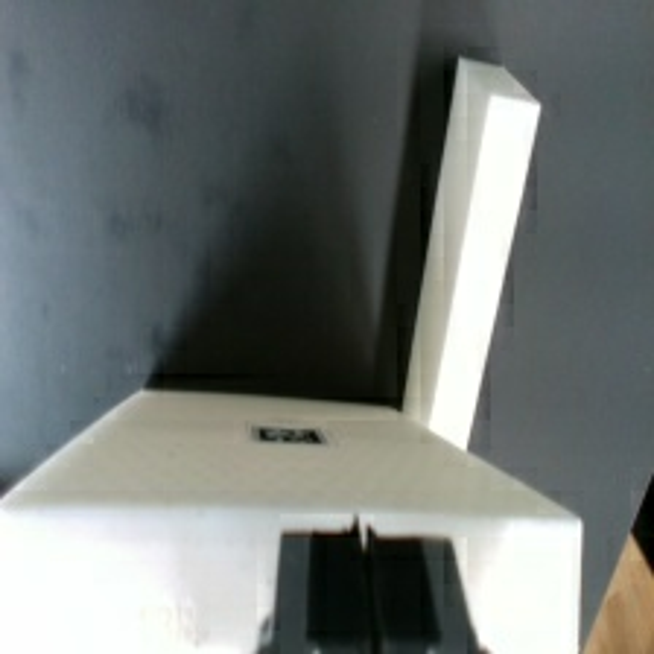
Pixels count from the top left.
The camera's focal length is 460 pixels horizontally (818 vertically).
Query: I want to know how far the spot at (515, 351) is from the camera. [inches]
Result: Roughly 9.4 inches.
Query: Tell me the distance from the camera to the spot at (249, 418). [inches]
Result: Roughly 7.6 inches.
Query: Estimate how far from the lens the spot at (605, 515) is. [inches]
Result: Roughly 11.3 inches.
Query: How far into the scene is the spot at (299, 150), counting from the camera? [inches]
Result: Roughly 7.5 inches.
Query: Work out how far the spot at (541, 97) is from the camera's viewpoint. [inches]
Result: Roughly 7.9 inches.
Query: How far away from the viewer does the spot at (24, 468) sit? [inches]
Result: Roughly 8.6 inches.
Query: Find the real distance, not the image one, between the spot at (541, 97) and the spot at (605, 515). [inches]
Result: Roughly 6.7 inches.
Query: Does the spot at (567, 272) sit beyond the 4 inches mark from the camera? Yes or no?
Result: Yes.
